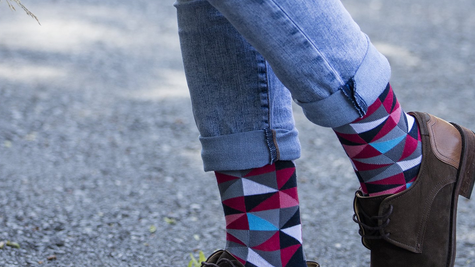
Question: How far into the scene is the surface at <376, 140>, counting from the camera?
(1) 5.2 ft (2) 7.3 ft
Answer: 1

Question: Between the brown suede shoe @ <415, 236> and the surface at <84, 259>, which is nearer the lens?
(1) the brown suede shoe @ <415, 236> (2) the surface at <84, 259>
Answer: 1

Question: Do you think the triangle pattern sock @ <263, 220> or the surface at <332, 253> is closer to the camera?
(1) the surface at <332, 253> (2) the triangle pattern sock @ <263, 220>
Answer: 2

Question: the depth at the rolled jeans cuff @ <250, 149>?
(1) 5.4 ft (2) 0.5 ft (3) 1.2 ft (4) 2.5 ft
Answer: 1

